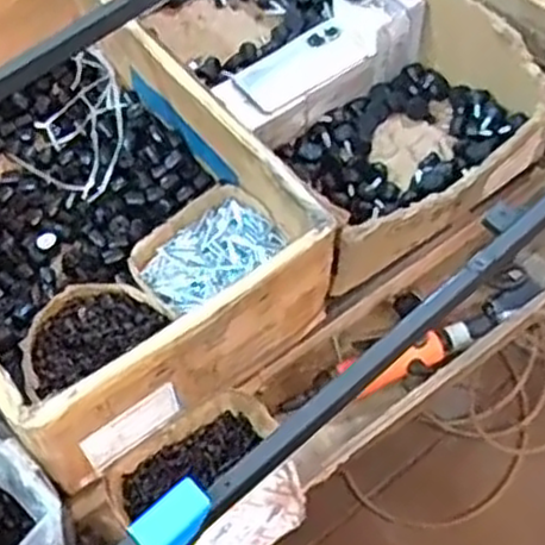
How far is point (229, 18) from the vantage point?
3.943 feet

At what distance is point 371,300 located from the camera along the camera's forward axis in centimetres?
102.1

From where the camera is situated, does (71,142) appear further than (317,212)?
Yes

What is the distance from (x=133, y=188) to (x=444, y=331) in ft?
1.277

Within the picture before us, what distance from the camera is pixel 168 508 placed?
1.873 feet

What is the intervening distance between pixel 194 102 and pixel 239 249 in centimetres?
16.5

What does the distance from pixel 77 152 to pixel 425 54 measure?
0.484 meters

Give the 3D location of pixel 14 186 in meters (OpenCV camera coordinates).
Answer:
(-0.314, -0.105, 1.017)

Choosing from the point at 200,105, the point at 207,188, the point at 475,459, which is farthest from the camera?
the point at 475,459

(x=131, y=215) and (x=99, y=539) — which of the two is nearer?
(x=99, y=539)

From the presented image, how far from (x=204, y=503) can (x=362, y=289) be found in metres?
0.446

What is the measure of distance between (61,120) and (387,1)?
17.16 inches

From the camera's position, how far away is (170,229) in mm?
930

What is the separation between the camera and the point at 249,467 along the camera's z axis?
24.18 inches

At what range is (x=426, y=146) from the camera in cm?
106.6

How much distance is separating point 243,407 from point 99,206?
11.89 inches

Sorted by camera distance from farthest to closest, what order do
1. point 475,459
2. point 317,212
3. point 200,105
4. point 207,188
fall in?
point 475,459 > point 207,188 > point 200,105 > point 317,212

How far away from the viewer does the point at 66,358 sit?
2.780ft

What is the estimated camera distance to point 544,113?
935 mm

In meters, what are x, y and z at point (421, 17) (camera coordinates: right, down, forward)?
(0.192, -0.329, 1.095)

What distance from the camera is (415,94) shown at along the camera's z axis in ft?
3.600

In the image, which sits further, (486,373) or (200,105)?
(486,373)

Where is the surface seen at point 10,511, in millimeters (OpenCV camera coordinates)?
(-247, 225, 796)
